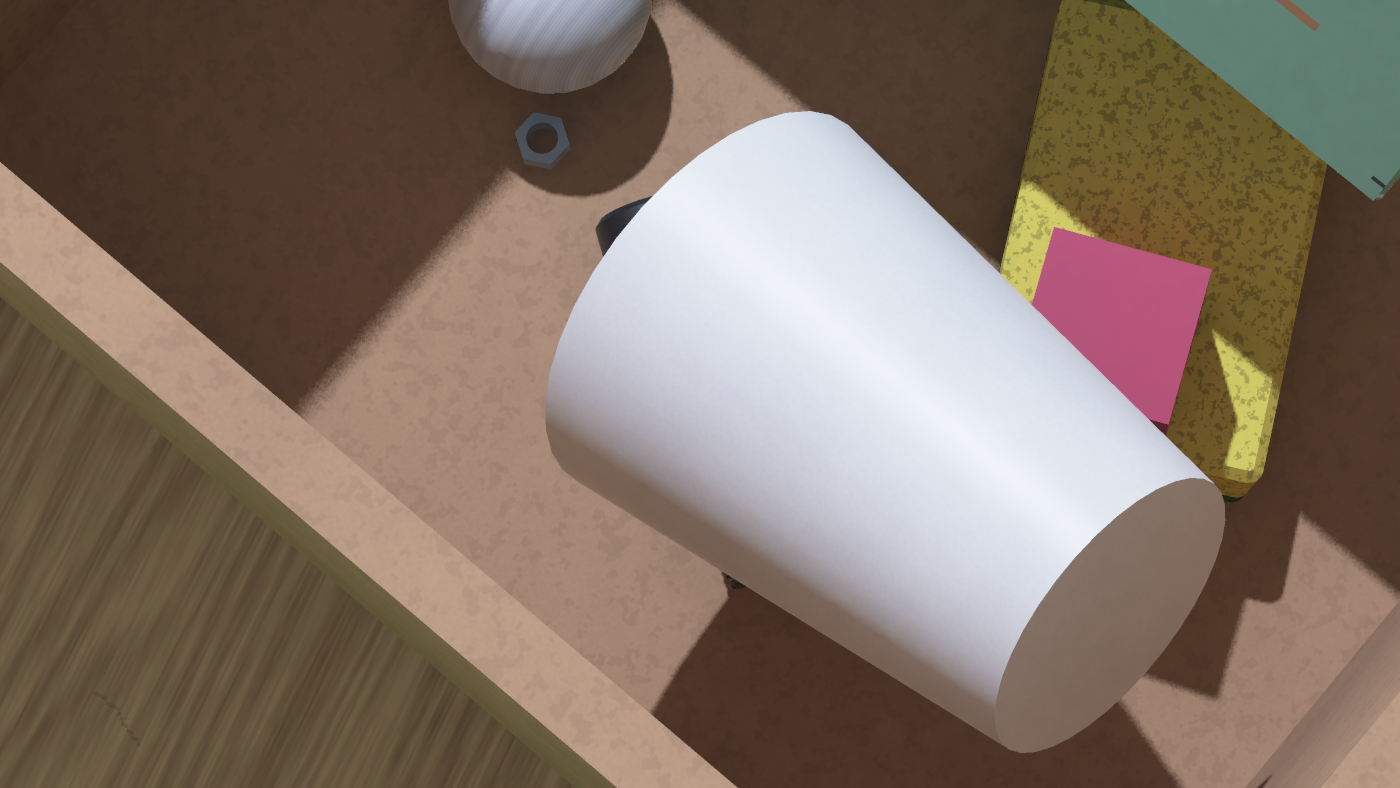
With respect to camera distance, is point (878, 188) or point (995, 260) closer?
point (878, 188)

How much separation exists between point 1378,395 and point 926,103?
4.17 inches

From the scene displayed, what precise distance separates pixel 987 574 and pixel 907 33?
17.4cm

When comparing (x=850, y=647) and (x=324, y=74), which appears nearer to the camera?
(x=850, y=647)

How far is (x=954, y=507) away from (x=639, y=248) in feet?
0.24

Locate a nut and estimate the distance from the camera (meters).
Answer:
[535,125], 0.786 meters

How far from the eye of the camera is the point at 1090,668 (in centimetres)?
67.7

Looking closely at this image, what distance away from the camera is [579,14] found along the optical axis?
75.7 centimetres

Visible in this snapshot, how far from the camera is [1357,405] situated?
0.78 metres

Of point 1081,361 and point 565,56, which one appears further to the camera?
point 565,56

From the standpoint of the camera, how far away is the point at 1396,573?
30.46 inches

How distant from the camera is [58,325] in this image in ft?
2.21

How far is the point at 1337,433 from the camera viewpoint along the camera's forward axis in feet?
2.55

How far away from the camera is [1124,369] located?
720mm

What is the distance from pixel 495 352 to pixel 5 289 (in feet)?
0.35

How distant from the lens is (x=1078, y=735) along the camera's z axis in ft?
2.52

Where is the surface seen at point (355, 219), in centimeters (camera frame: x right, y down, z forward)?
(-6.8, -3.5, 78.8)

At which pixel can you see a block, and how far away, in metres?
(1125,314), 0.721 metres

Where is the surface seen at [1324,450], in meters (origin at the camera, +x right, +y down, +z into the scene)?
(0.122, 0.011, 0.778)
